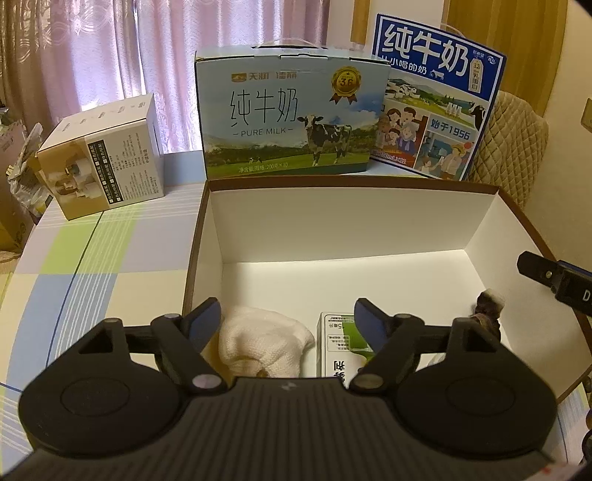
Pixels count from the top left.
Prompt: How far is pixel (144, 215) away from the pale milk carton @ (292, 115)? Report lengths in centimetres.
Response: approx. 25.6 centimetres

Prompt: Tell me how far it is between pixel (282, 74) and the blue milk carton @ (436, 100). Report lengths in centimetres.
Response: approx. 26.7 centimetres

Prompt: How far does the pale milk carton @ (292, 115) lie from the point of view of this shot? Report lengths in centimetres.
Response: approx. 35.5 centimetres

